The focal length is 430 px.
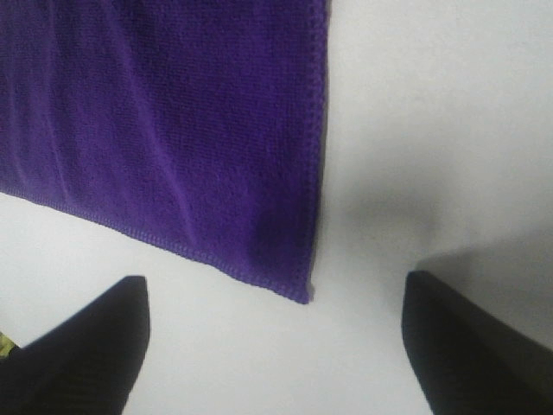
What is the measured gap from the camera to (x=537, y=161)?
0.09 m

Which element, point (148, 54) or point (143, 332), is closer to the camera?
point (143, 332)

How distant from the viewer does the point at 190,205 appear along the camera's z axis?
0.540 ft

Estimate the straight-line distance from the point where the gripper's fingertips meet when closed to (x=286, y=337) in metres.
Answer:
0.04

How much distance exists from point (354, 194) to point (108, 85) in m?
0.11

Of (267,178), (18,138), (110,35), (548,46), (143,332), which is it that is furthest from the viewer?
(18,138)

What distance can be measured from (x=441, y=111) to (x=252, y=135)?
60mm

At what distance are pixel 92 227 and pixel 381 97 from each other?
16.4 centimetres

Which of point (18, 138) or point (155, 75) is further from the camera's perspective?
point (18, 138)

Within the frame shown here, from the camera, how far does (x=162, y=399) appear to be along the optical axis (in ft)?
0.75

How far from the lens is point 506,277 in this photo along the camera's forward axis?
0.11m

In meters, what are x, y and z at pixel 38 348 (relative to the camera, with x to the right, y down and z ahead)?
(-0.044, 0.029, 0.081)

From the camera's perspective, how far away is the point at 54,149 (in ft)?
0.69

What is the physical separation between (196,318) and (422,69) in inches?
5.43

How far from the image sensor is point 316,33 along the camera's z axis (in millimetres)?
116

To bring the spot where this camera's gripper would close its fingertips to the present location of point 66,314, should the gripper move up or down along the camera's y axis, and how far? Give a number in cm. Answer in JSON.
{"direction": "down", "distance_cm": 4.3}

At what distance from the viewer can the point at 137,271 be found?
0.664ft

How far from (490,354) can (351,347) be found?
0.07 m

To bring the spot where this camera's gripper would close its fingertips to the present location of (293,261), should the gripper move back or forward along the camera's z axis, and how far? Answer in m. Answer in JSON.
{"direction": "forward", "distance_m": 0.024}

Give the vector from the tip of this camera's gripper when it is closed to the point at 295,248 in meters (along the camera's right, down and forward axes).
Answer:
(0.006, -0.013, 0.022)

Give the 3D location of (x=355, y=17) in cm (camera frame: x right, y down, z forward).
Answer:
(1.9, -4.1, 10.3)

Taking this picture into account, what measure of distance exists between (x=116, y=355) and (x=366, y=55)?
0.09 metres

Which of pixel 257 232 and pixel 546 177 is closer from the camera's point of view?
pixel 546 177

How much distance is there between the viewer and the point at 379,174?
0.12 meters

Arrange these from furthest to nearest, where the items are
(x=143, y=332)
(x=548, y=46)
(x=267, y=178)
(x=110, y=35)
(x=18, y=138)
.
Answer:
(x=18, y=138)
(x=110, y=35)
(x=267, y=178)
(x=143, y=332)
(x=548, y=46)

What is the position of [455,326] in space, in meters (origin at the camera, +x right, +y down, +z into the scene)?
(0.039, 0.029, 0.095)

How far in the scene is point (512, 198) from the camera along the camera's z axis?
99 millimetres
